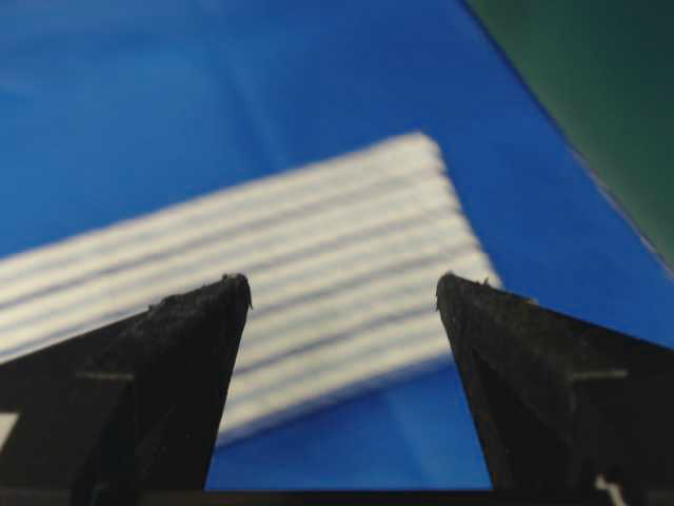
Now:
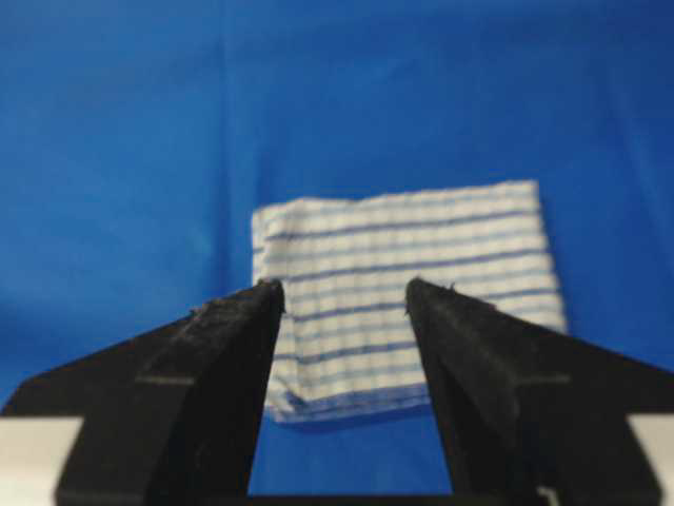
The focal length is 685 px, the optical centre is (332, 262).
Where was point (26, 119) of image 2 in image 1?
out of view
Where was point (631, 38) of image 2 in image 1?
[250, 34]
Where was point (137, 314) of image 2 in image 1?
out of view
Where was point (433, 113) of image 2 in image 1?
[41, 159]
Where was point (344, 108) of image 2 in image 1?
out of view
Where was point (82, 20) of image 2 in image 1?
out of view
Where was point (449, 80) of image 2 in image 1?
[56, 118]
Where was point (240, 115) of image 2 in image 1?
out of view
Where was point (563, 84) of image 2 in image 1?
[186, 96]
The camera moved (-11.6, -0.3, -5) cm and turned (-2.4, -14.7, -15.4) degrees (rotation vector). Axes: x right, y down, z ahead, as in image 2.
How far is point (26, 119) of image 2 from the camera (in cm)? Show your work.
In image 1: out of view, so can't triangulate
Estimated depth ≈ 52.0 cm
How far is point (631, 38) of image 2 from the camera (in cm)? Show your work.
In image 1: (250, 34)
Lens distortion: small
Corrected for the turn = (250, 34) rotated by (2.4, 14.7, 15.4) degrees = (494, 8)
Disparity in x = 494 - 631 = -137 px
Pixels from centre = 494 - 332 = 162 px
Depth = (focal length · move right - pixels from centre · move ahead) / disparity = (685 · (-11.6) - 162 · (-5)) / (-137) = (-7946 - (-810)) / (-137) = -7136 / (-137) = 52.1 cm
